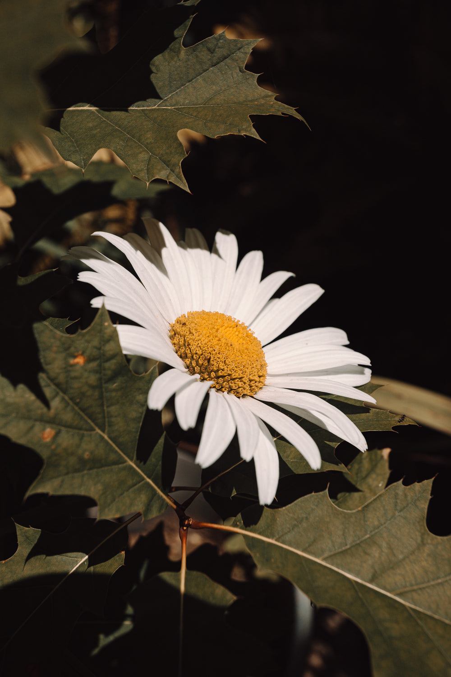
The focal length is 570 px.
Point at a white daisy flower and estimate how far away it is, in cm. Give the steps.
Pixel: (227, 346)
Edge pixels: (97, 232), (365, 449)
Size in the image = √((365 - 97)² + (449 - 232)²) = 345 px
Actual size ≈ 8.8 cm
Distance = focal length × actual size / size in the image = 570 × 8.8 / 345 = 14.5 cm
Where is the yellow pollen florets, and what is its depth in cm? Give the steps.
Pixel: (220, 351)
Edge pixels: (176, 319), (264, 383)
Size in the image = √((264 - 176)² + (383 - 319)²) = 109 px
Actual size ≈ 2.8 cm
Distance = focal length × actual size / size in the image = 570 × 2.8 / 109 = 14.6 cm
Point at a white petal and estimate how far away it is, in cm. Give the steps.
Pixel: (318, 411)
Edge pixels: (264, 387), (365, 441)
Size in the image = √((365 - 264)² + (441 - 387)²) = 115 px
Actual size ≈ 2.5 cm
Distance = focal length × actual size / size in the image = 570 × 2.5 / 115 = 12.4 cm
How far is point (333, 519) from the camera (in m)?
0.125
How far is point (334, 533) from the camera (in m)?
0.124
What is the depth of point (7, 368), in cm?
10.0
